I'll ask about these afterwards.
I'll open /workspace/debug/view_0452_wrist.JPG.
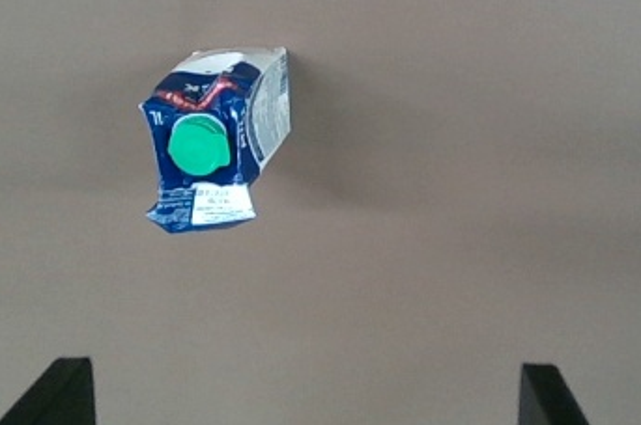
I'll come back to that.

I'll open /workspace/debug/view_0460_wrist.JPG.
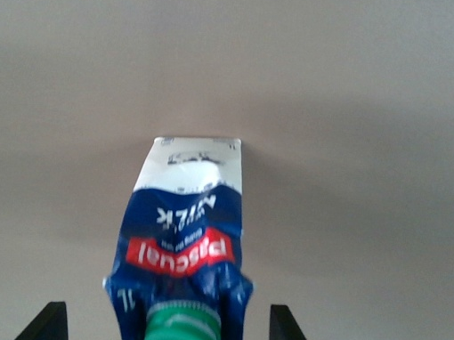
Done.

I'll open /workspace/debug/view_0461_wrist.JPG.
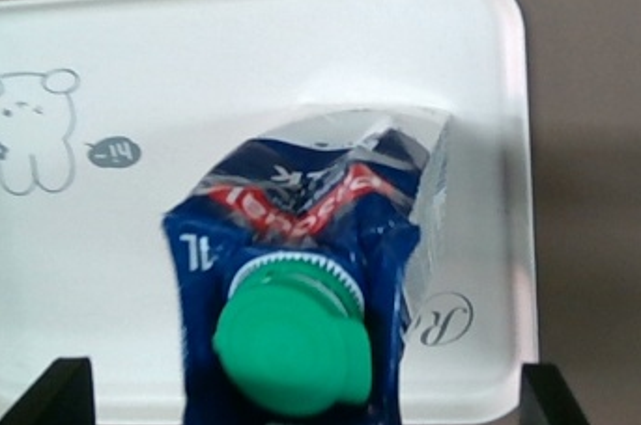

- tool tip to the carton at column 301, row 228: 3.5 cm
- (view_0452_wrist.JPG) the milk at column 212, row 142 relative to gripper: 6.8 cm to the left; 2.0 cm up; 23.4 cm forward
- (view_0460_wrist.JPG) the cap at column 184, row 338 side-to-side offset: 0.7 cm to the right
